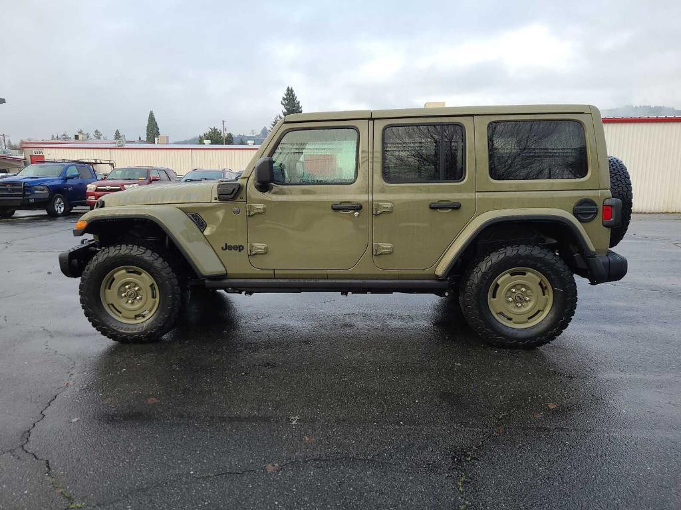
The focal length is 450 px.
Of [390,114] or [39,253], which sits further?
[39,253]

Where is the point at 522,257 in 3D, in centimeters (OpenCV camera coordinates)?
(155, 3, 385)

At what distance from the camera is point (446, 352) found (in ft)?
12.9

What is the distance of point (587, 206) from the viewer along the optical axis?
379 centimetres

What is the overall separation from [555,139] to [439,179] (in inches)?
40.7

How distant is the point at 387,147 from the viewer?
3957 millimetres

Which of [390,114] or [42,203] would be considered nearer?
[390,114]

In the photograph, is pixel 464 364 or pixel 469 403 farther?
pixel 464 364

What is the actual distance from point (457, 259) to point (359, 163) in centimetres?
119

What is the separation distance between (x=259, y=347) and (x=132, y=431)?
1.46 m

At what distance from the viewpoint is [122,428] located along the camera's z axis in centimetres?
277

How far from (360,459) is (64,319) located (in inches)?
155

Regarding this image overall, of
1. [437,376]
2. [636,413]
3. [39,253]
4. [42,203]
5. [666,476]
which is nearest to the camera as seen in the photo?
[666,476]

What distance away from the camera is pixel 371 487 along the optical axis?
7.34 feet

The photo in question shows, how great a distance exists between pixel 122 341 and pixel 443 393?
9.54 feet

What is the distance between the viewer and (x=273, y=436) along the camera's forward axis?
2.67 m

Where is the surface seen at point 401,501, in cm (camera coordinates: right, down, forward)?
(29, 117, 213)

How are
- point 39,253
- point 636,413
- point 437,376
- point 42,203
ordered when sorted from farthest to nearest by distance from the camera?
point 42,203 → point 39,253 → point 437,376 → point 636,413

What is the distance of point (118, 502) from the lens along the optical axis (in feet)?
6.99

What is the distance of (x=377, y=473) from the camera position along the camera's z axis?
2.33 m

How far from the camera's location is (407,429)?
2740 millimetres

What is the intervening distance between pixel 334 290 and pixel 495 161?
181cm

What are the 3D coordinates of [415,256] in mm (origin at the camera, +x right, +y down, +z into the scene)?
(662, 15, 3990)
